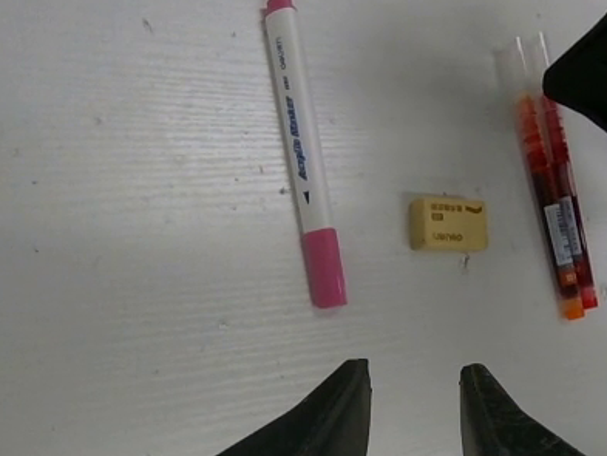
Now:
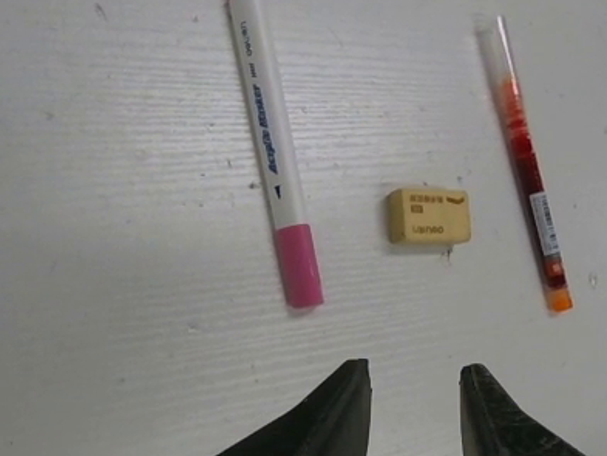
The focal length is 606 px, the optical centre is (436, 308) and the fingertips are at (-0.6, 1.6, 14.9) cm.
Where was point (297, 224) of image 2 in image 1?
[323, 228]
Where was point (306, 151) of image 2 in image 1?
[334, 159]
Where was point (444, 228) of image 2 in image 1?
[462, 235]
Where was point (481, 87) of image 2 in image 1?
[499, 103]
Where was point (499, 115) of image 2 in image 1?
[516, 130]
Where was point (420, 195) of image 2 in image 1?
[441, 204]
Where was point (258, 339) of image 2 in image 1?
[284, 336]
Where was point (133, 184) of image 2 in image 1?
[172, 187]
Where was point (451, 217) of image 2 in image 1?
[470, 225]
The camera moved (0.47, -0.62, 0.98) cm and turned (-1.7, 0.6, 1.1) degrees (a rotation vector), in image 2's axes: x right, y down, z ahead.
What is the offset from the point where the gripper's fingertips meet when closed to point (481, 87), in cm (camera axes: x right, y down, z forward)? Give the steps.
In image 1: (499, 103)
Lens distortion: small
Without the rotation = (499, 103) rotated by (1.7, -0.6, -1.1) degrees = (489, 82)
Disparity in x = 489 - 481 = 8 px, too small to triangulate
Estimated depth ≈ 28.1 cm
Right of the camera = (x - centre x) · depth / focal length = (481 - 436) · 28.1 / 606 = 2.1 cm
Down from the camera = (y - centre y) · depth / focal length = (87 - 308) · 28.1 / 606 = -10.2 cm
Offset = (right, down, depth) - fingertips = (2.1, -10.2, 28.1) - (-0.6, 1.6, 14.9) = (2.7, -11.8, 13.2) cm
Between the fingers? no
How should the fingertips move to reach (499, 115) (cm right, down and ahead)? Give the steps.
In image 1: (516, 130)
Lens distortion: small
Without the rotation = (516, 130) rotated by (1.7, -0.6, -1.1) degrees = (507, 109)
Disparity in x = 507 - 499 = 8 px, too small to triangulate
Estimated depth ≈ 28.6 cm
Right of the camera = (x - centre x) · depth / focal length = (499 - 436) · 28.6 / 606 = 3.0 cm
Down from the camera = (y - centre y) · depth / focal length = (115 - 308) · 28.6 / 606 = -9.1 cm
Offset = (right, down, depth) - fingertips = (3.0, -9.1, 28.6) - (-0.6, 1.6, 14.9) = (3.6, -10.7, 13.7) cm
Between the fingers? no
